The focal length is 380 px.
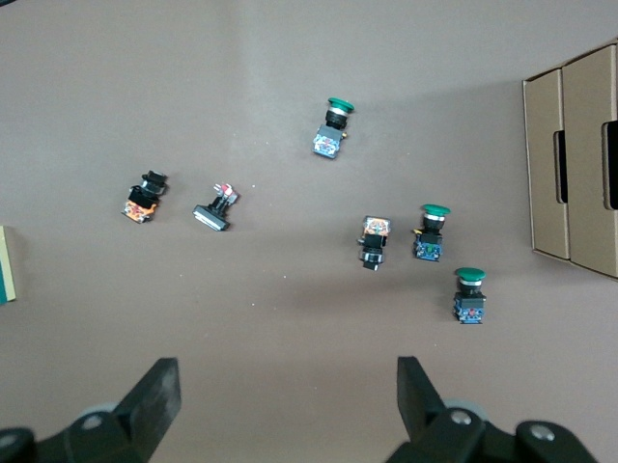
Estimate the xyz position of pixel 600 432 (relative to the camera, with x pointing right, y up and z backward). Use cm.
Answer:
(45.4, -31.4, -58.4)

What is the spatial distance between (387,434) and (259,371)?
0.765 ft

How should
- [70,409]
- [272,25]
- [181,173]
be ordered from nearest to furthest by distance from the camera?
1. [272,25]
2. [181,173]
3. [70,409]

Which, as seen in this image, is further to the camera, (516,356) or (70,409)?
(70,409)

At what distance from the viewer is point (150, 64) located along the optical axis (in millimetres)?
536

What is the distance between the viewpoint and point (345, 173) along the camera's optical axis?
0.545 m

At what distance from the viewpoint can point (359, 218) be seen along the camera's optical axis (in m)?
0.554

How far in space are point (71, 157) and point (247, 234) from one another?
0.292 meters

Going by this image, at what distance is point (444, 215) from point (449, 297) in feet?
0.431

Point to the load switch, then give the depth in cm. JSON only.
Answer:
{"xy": [3, 265], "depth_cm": 58.2}

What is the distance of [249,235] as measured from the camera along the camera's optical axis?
0.567 m

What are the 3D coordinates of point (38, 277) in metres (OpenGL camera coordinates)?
(-0.440, -0.071, -0.595)

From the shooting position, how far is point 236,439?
622 mm

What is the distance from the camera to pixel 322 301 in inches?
22.69

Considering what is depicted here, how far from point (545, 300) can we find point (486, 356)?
0.401 ft

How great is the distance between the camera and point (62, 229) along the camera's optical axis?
58.1cm

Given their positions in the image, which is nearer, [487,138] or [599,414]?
[487,138]

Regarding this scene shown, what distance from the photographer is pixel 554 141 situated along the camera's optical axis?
0.459 meters
